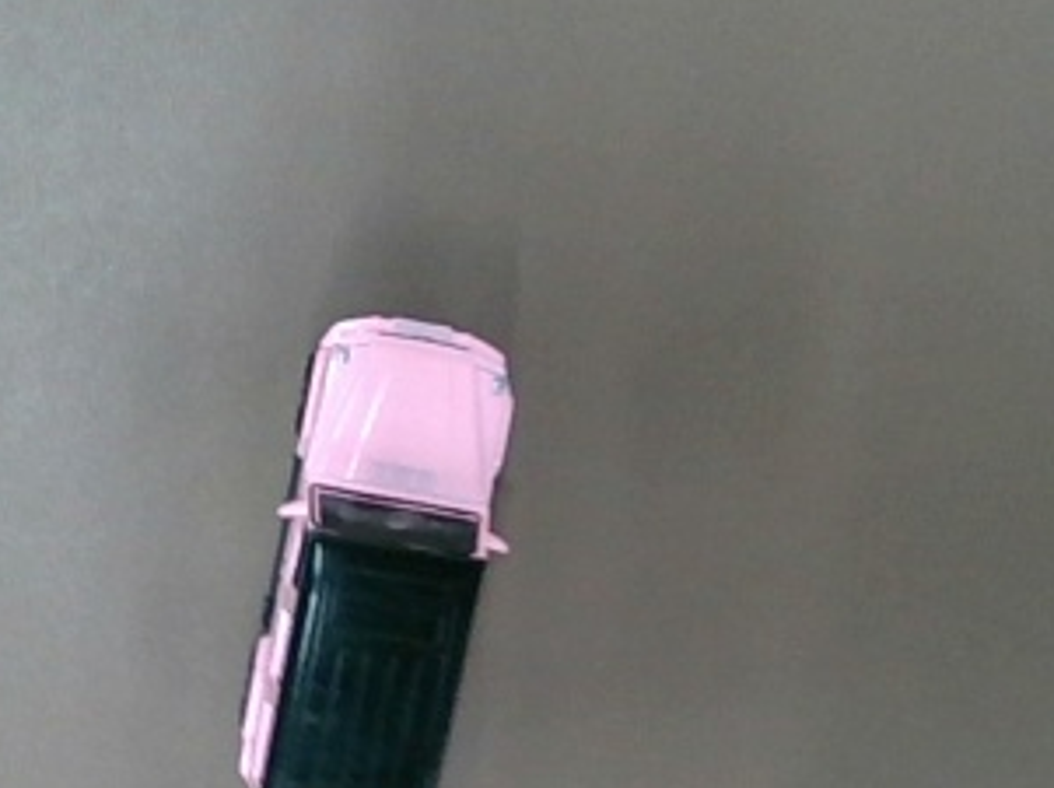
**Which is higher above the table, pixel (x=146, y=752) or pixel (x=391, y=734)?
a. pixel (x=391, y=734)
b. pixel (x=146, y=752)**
a

